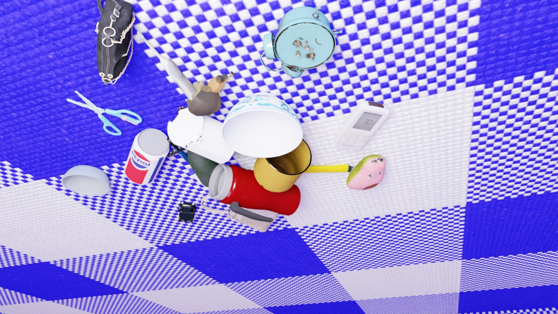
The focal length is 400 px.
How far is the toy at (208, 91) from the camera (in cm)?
67.6
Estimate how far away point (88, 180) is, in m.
0.928
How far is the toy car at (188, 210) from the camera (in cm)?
110.6
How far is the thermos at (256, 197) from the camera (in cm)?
88.3
